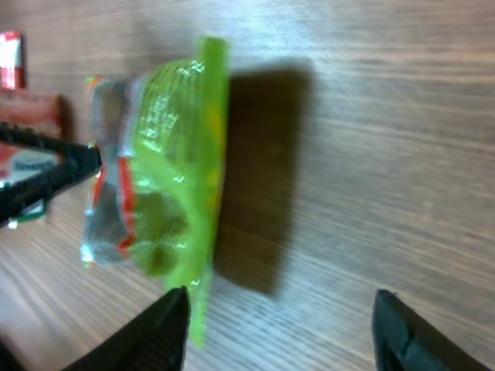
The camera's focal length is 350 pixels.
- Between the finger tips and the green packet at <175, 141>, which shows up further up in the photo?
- the green packet at <175, 141>
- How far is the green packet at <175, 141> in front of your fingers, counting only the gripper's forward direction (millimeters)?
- 77mm
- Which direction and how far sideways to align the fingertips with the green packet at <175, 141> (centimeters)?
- left by 4.8cm
